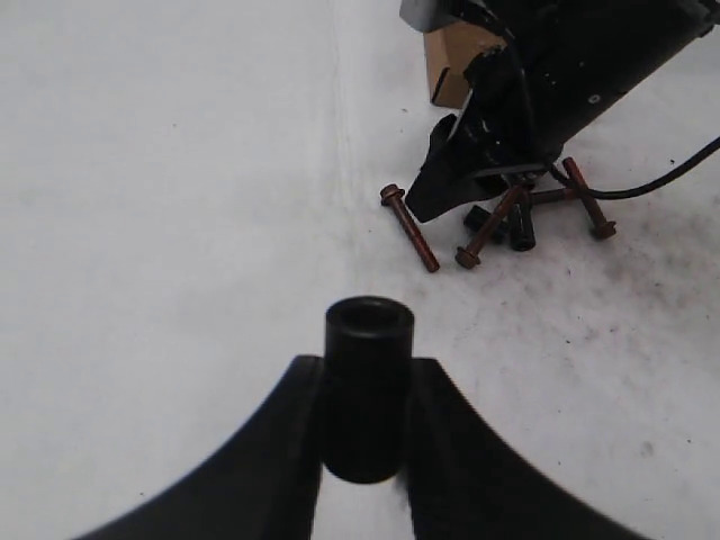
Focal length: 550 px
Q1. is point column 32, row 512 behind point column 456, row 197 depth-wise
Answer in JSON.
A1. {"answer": false}

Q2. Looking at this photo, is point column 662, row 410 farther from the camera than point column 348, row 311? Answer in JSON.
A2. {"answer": true}

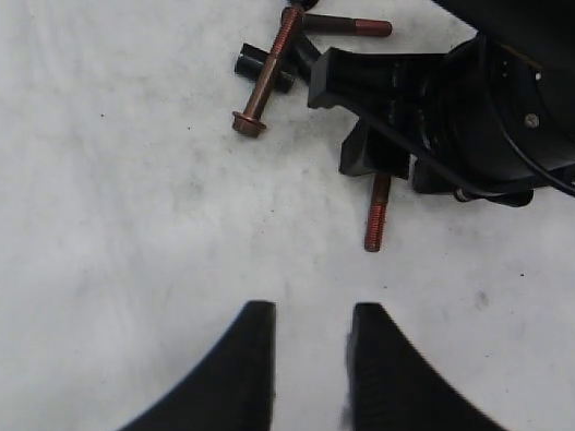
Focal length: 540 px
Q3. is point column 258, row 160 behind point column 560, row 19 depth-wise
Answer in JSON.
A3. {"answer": true}

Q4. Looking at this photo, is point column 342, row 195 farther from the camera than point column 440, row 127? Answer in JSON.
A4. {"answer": true}

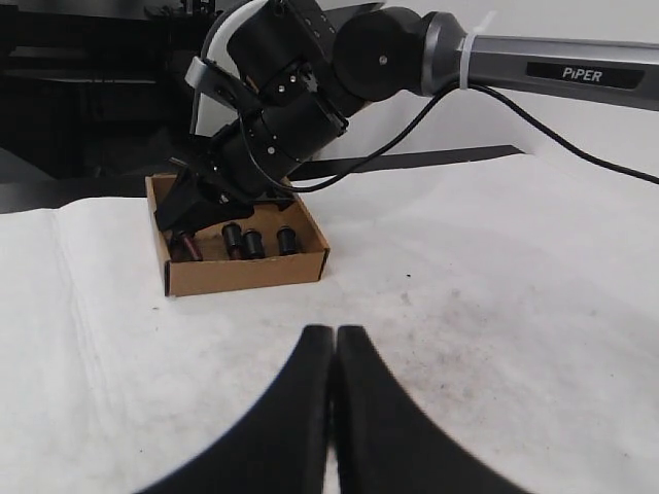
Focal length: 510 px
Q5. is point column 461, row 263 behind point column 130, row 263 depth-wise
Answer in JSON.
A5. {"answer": true}

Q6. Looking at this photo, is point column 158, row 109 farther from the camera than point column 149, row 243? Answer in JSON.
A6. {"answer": true}

